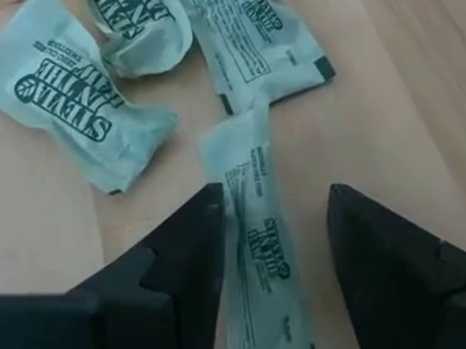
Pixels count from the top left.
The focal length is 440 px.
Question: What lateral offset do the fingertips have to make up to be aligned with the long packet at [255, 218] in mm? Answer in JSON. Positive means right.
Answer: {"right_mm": -6}

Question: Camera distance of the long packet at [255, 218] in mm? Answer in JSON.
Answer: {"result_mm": 103}

